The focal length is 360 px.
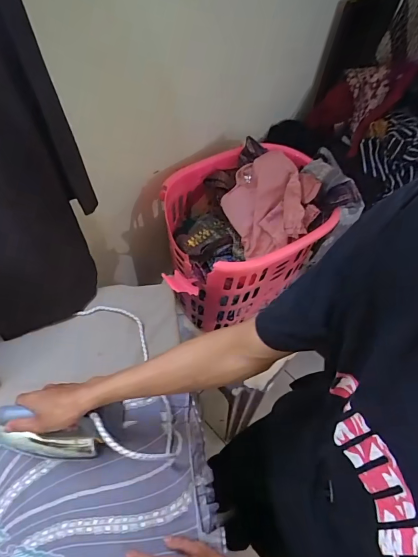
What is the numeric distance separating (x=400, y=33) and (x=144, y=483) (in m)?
1.252

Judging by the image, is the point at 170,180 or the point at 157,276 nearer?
the point at 170,180

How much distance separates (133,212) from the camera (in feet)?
3.227

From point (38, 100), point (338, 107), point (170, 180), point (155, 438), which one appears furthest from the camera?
point (338, 107)

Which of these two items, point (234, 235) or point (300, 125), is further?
point (300, 125)

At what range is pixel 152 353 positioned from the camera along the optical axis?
2.509 ft

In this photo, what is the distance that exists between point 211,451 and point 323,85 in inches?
61.43

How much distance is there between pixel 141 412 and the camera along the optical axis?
624 millimetres

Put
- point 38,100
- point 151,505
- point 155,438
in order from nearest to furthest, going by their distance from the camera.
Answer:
point 38,100 → point 151,505 → point 155,438

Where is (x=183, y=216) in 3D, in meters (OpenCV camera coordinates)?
(-0.069, -0.170, 0.979)

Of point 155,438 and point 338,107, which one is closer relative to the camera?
point 155,438

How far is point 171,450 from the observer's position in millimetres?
597

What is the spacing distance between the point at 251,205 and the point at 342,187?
0.751 ft

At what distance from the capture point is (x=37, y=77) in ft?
1.577

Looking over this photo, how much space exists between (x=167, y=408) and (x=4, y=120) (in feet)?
1.679

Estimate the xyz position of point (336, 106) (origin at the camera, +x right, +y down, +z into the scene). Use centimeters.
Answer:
(39.9, -53.8, 111.3)

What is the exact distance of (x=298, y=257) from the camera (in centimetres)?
91.9

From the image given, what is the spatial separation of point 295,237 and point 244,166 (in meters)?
0.261

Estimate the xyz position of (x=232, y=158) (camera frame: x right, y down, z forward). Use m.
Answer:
(0.065, -0.328, 0.976)

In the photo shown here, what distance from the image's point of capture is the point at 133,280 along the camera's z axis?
3.738ft

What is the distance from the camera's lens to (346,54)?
1086 millimetres

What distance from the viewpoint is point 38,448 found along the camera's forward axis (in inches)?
22.86

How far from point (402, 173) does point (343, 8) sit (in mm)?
480
